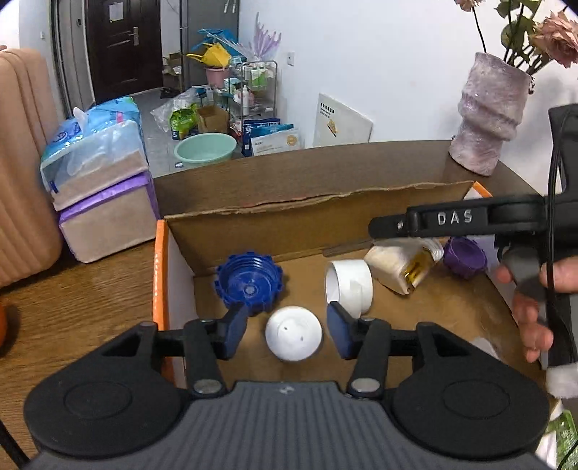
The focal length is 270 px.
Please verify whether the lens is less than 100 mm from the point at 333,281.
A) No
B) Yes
A

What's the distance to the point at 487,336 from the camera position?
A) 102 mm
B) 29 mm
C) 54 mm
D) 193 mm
D

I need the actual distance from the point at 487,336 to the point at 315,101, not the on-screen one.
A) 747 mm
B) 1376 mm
B

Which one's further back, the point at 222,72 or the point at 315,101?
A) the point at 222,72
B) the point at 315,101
A

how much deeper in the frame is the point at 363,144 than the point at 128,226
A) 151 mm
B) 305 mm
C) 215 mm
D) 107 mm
C

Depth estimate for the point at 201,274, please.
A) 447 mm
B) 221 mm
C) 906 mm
B

